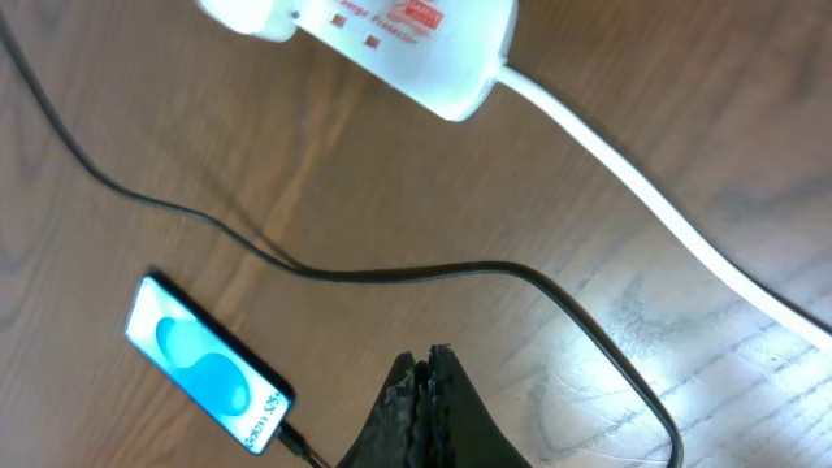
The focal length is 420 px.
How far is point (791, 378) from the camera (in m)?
0.20
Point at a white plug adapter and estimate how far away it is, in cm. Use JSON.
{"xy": [429, 44], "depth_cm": 19.7}
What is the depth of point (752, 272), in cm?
19.1
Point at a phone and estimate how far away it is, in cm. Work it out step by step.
Position in the image: (241, 391)
Endpoints: (135, 298), (278, 425)
Span in pixels = sqrt((278 - 135)^2 + (425 - 298)^2) = 191 px
Actual span ≈ 15.2 cm
Depth = focal length * actual span / span in pixels = 420 * 15.2 / 191 = 33.4 cm
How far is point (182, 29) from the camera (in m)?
0.27
